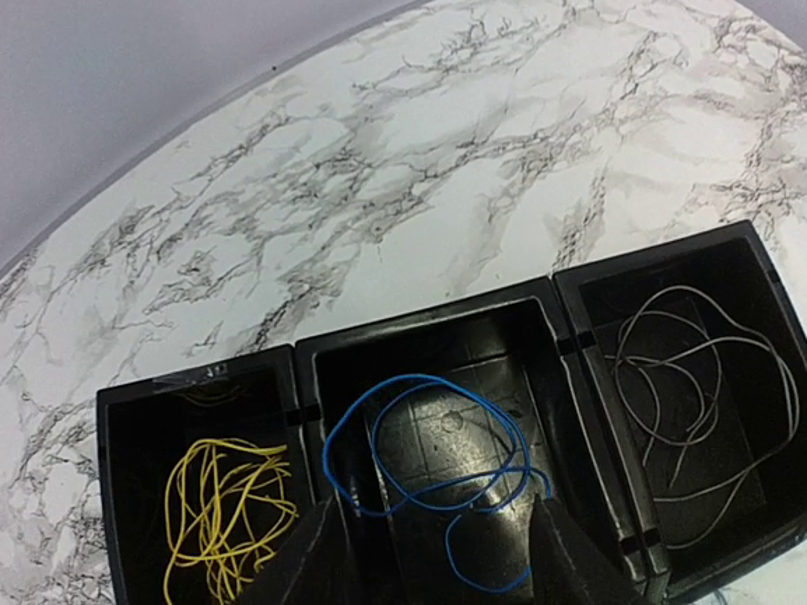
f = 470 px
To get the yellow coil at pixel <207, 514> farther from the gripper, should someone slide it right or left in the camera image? Left.
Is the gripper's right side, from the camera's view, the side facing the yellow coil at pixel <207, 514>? No.
